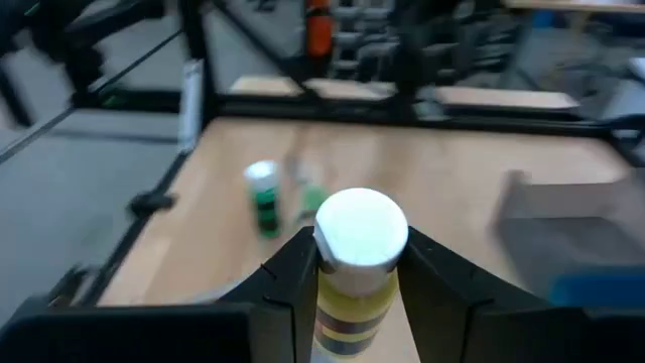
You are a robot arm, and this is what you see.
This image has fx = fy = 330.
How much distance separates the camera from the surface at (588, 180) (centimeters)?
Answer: about 49.8 cm
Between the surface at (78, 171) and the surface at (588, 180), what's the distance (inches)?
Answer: about 83.7 in
